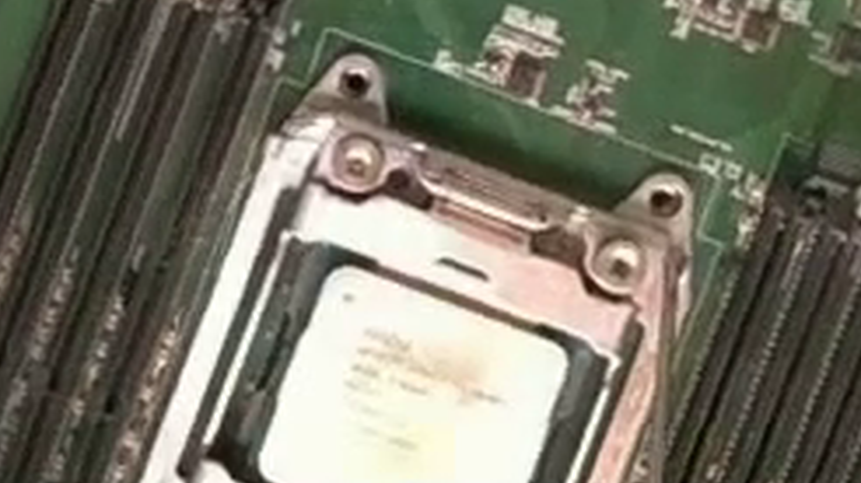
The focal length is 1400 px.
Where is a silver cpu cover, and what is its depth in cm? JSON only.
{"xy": [432, 337], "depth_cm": 22.7}
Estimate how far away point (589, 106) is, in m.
0.235
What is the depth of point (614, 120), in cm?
23.5
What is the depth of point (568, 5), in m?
0.235
